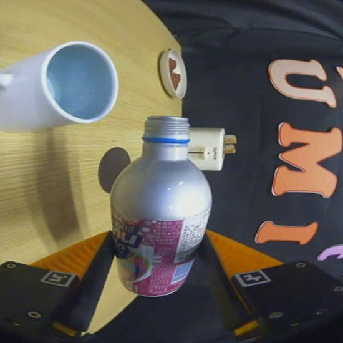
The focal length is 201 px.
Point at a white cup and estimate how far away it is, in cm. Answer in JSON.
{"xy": [40, 90], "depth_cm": 10.2}
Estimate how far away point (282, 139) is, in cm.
67.0
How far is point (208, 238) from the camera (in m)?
0.132
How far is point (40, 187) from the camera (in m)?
0.190
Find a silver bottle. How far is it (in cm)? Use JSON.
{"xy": [160, 206], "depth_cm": 10.5}
